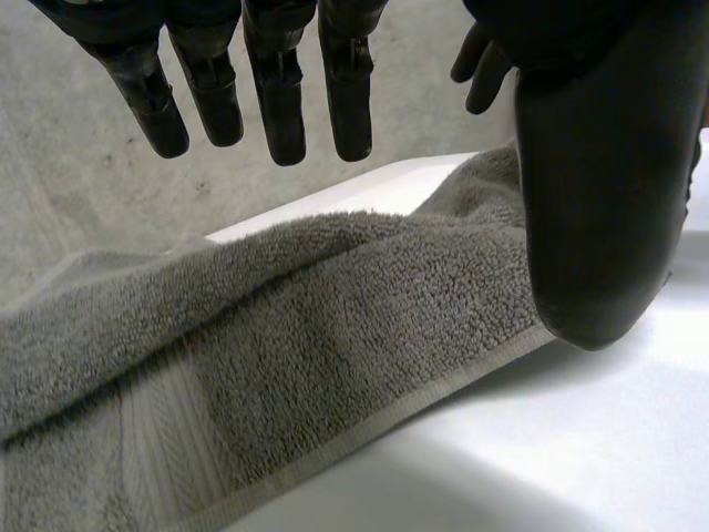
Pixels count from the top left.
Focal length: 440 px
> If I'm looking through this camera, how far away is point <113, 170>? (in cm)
approximately 61.3 centimetres
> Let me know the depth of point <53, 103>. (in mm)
approximately 560 millimetres
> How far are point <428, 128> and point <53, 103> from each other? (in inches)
approximately 28.5 inches
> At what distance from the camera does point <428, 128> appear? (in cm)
approximately 100.4 centimetres
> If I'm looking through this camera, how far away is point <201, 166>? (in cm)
approximately 69.0 centimetres
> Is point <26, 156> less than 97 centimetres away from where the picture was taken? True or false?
true
